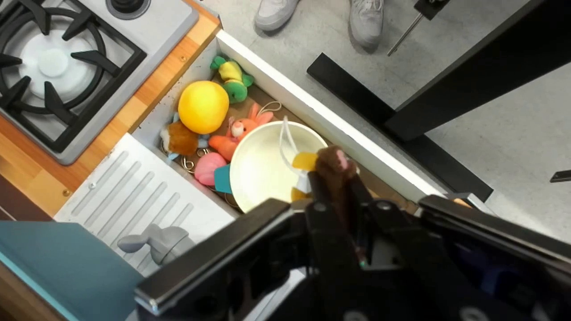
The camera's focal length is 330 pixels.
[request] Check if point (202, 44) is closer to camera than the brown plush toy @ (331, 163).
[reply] no
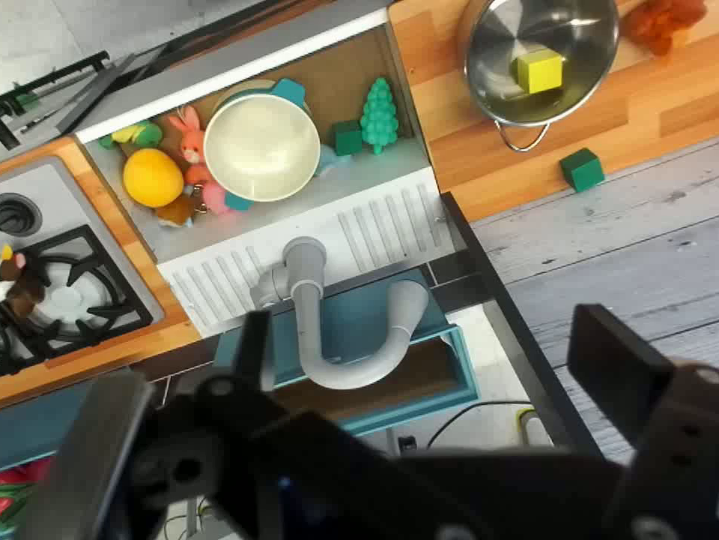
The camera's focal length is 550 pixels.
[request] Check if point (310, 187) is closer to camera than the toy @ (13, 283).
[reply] no
